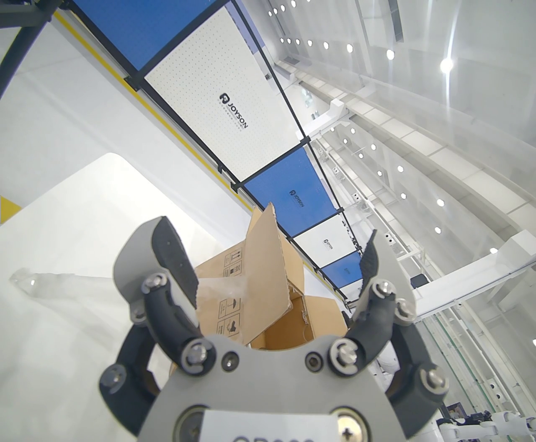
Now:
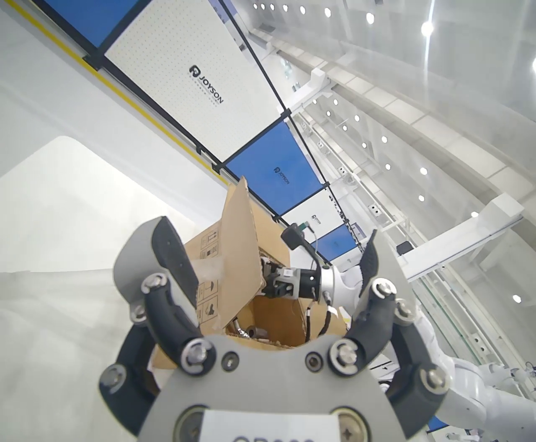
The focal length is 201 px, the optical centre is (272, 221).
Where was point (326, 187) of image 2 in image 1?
[340, 213]
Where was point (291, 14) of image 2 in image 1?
[315, 49]
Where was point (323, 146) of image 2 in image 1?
[338, 172]
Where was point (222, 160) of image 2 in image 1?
[240, 180]
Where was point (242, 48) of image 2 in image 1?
[267, 77]
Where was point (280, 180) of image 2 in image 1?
[295, 202]
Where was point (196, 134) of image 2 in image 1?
[219, 154]
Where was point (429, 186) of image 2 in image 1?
[446, 218]
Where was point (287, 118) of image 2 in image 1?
[306, 144]
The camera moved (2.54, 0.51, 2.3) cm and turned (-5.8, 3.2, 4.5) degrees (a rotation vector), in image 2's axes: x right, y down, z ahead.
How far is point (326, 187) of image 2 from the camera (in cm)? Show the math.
Match in image 1: (340, 213)
Lens distortion: small
With the camera's turn undone = (340, 213) rotated by (5.8, -3.2, -4.5) degrees = (327, 188)
Shift in x = 327 - 326 = 1 px, too small to triangulate
Depth ≈ 331.6 cm
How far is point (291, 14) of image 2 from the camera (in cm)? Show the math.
Match in image 1: (315, 49)
Lens distortion: too large to triangulate
Depth ≈ 858.2 cm
